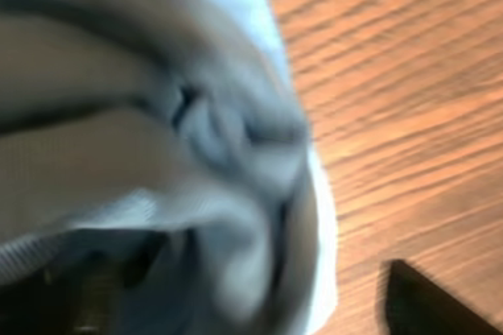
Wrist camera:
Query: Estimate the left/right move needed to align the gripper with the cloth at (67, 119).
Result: 5.8 cm left
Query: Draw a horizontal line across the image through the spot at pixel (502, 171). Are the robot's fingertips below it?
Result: Yes
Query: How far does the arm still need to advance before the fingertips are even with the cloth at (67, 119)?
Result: About 5.1 cm
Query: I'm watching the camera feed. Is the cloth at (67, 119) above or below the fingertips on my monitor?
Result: Above
